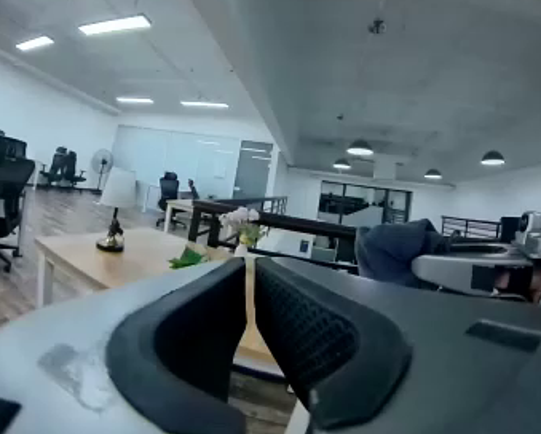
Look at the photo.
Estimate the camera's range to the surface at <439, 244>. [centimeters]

Roughly 21.1 centimeters.

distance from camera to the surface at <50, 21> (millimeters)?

Somewhere near 2327 millimeters.

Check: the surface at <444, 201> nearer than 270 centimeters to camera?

No.

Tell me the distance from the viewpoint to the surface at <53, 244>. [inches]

Estimated at 31.6 inches.

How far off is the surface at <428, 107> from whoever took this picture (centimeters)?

The surface at <428, 107> sits about 435.3 centimeters away.

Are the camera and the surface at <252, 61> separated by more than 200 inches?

No.

